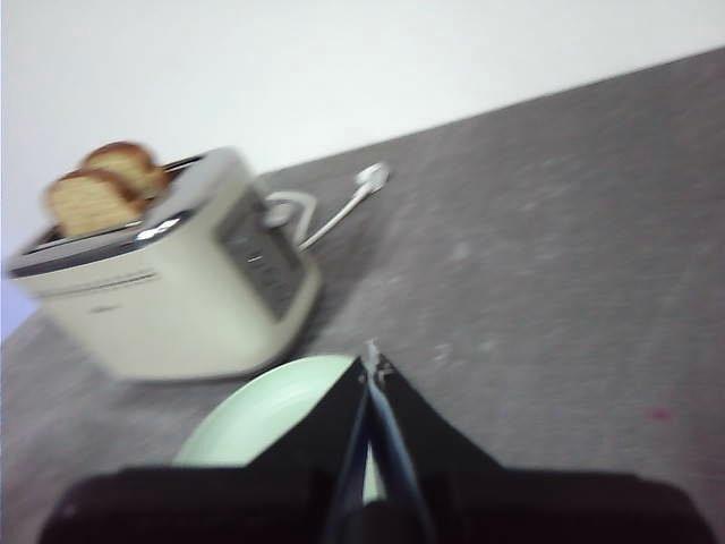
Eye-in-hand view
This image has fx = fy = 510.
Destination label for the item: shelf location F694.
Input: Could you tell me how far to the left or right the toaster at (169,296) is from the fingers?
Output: 0.164 metres left
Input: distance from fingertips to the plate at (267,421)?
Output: 0.321 metres
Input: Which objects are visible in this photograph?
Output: A toaster holding bread, a pale green plate and a white cord are visible on a grey surface, with a dark gripper in front.
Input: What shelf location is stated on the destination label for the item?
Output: Shelf location F694.
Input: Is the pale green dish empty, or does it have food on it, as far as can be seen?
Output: It appears empty.
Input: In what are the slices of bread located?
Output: In the toaster.
